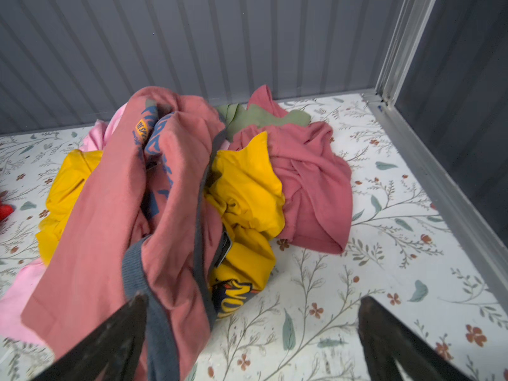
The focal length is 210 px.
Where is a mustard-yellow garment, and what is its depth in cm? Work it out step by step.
Pixel: (80, 163)
Edge pixels: (38, 247), (86, 152)
Apparent size = √((86 − 38)² + (247 − 152)²) = 106 px
Physical size ≈ 14.2 cm
Depth = focal length × physical size ÷ apparent size = 210 × 14.2 ÷ 106 = 28.1 cm
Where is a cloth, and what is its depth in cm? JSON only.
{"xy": [78, 294], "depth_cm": 18.2}
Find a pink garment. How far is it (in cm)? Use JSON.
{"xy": [4, 323], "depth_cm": 25.3}
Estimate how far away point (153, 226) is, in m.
0.204
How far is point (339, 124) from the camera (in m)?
0.414
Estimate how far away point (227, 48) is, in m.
0.445
